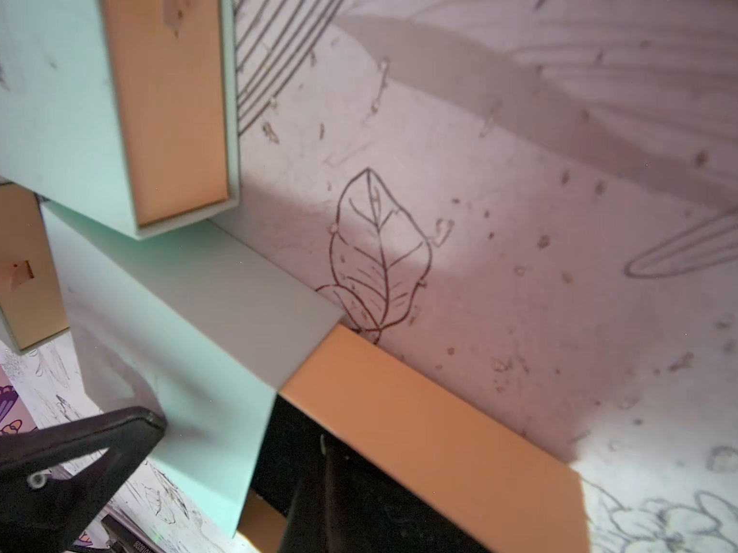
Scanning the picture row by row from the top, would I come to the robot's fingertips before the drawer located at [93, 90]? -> No.
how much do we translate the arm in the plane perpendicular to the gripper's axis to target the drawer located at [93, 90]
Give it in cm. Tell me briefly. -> 4.9 cm to the left and 9.1 cm up.
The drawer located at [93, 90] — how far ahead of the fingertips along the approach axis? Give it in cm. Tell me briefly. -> 1.4 cm forward.
